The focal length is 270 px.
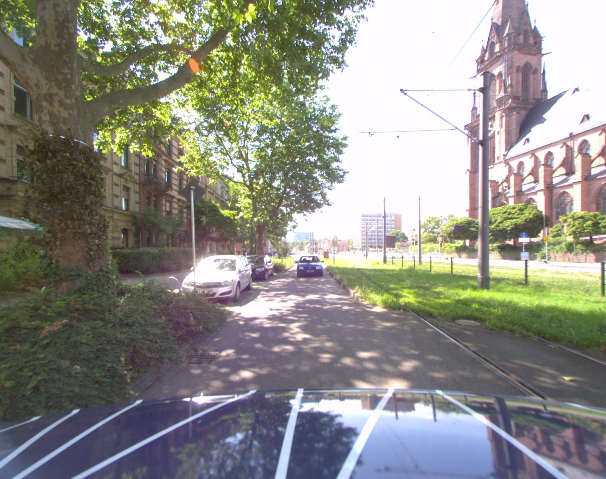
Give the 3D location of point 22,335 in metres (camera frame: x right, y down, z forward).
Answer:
(-3.14, 1.07, 2.91)

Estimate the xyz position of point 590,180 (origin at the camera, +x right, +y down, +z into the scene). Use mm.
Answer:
(42225, -8569, 40545)

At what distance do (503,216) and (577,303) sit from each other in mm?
37651

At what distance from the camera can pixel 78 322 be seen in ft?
11.3

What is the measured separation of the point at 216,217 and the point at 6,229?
1617 centimetres

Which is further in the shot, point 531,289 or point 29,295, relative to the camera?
point 531,289

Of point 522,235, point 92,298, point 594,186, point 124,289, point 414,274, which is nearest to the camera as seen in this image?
point 92,298

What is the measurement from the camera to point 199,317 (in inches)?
202

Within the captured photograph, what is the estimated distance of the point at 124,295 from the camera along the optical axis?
4959 mm

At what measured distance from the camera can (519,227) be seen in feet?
118

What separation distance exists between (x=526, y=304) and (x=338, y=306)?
5.25m

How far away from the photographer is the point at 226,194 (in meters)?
50.9

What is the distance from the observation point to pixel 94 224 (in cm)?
412

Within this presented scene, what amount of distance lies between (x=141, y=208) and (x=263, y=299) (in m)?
21.5

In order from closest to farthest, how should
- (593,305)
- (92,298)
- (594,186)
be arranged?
(92,298)
(593,305)
(594,186)

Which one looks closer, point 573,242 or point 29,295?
point 29,295

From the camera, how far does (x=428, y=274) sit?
17.2m

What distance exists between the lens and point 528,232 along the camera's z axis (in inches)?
1419

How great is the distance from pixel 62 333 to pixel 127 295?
1.91 m

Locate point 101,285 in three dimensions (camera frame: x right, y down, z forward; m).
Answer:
(-3.24, 0.74, 4.23)

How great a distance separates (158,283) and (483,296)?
47.1 feet

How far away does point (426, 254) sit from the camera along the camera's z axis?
6520 cm
